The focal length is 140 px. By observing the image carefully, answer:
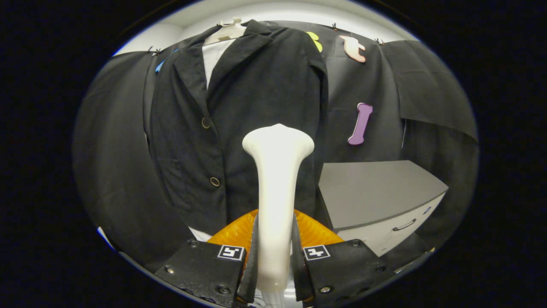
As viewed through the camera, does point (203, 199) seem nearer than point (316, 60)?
No

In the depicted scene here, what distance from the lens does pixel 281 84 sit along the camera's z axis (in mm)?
213

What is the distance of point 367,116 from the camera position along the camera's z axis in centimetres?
68.5

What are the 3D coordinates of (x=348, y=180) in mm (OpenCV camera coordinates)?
(199, 78, 345)

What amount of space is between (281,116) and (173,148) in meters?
0.23

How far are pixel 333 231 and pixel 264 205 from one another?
0.17 metres

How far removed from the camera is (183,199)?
0.26m

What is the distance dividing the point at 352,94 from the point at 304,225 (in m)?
0.82

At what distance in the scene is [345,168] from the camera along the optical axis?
0.41 meters

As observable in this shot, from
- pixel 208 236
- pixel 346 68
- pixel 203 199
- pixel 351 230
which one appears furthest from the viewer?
pixel 346 68

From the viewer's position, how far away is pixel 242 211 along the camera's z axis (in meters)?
0.27

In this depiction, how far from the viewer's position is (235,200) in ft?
0.86

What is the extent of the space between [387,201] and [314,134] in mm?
265

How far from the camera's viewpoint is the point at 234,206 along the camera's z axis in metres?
0.27

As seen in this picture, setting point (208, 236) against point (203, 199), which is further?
point (208, 236)

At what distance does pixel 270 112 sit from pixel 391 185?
406 millimetres

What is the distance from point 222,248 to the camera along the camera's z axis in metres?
0.06

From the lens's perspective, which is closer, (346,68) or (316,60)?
(316,60)

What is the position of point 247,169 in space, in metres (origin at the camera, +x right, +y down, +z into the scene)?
(-0.054, 0.027, 0.242)

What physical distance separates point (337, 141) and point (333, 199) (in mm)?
553

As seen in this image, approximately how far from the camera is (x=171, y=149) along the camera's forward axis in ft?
0.76

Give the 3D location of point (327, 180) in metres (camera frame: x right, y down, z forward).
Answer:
(0.134, 0.077, 0.355)

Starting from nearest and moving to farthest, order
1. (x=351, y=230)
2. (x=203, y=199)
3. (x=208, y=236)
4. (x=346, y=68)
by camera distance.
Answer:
(x=351, y=230) < (x=203, y=199) < (x=208, y=236) < (x=346, y=68)
